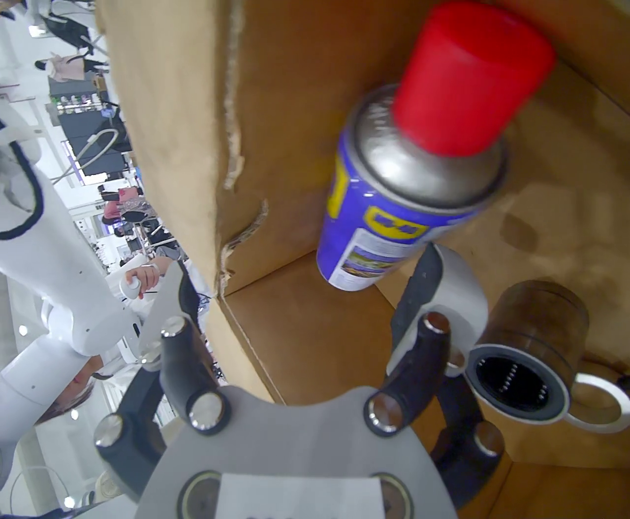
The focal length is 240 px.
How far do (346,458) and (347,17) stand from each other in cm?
12.5

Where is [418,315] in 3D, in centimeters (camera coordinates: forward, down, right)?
(8.1, 2.2, 4.0)

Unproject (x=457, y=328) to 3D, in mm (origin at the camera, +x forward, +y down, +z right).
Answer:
(77, 26, 52)

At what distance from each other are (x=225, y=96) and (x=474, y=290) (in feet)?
0.347

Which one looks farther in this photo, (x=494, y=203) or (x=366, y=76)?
(x=494, y=203)

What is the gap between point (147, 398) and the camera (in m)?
0.071

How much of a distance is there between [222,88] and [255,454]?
10.0cm

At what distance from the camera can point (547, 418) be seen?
103 millimetres

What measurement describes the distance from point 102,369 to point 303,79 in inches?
39.24

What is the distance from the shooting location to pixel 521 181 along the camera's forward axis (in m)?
0.128

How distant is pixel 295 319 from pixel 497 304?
15.7cm

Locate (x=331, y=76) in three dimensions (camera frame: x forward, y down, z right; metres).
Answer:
(0.089, -0.069, 0.010)

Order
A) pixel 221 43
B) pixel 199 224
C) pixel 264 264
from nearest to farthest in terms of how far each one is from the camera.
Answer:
pixel 221 43 < pixel 199 224 < pixel 264 264

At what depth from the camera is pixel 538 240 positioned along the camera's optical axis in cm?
13.1

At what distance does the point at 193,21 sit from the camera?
60mm

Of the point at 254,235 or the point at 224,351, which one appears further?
the point at 224,351

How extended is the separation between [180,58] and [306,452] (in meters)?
0.118

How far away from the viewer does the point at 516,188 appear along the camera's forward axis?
0.131m

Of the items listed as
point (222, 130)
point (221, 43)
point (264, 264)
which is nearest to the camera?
point (221, 43)

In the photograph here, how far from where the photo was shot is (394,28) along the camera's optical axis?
0.085m

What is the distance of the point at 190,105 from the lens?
0.273 ft

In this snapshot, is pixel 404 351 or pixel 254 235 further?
pixel 254 235

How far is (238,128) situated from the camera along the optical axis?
84 mm
